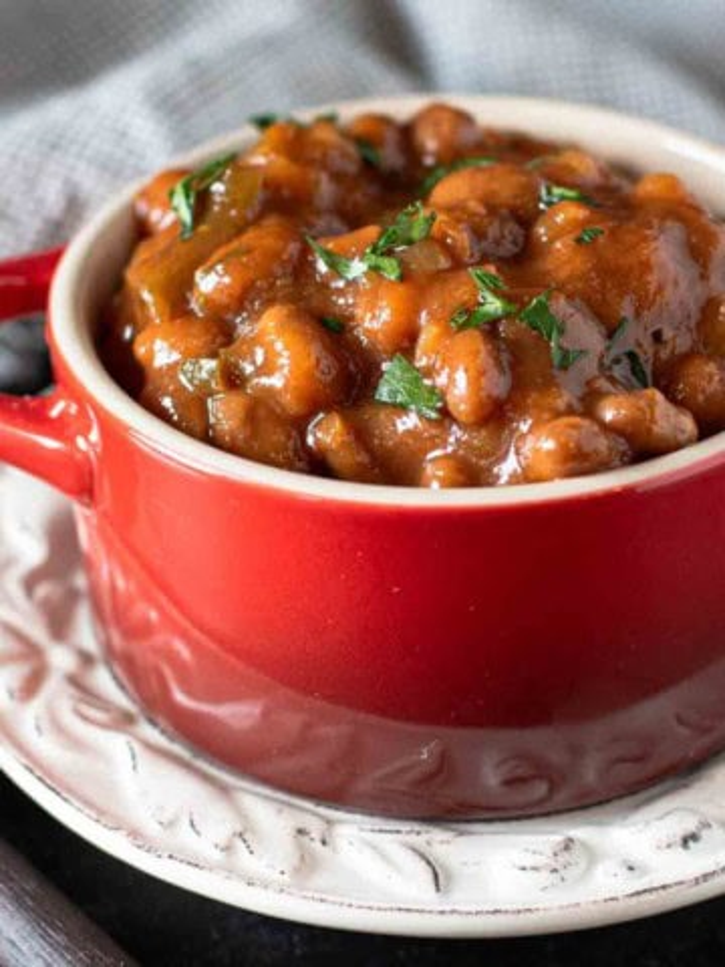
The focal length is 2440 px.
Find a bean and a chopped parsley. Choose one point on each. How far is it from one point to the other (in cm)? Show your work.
Bean: pixel (295, 361), depth ≈ 32.7 cm
Chopped parsley: pixel (381, 246), depth ≈ 33.9 cm
Offset in the image plane ≈ 2.0 cm
Depth offset = 33.9 - 32.7 = 1.2 cm
Total distance = sqrt(offset in the image plane^2 + depth offset^2) = sqrt(2.0^2 + 1.2^2) = 2.3 cm
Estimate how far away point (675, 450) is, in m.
0.321
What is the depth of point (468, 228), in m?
0.341
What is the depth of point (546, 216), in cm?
34.7
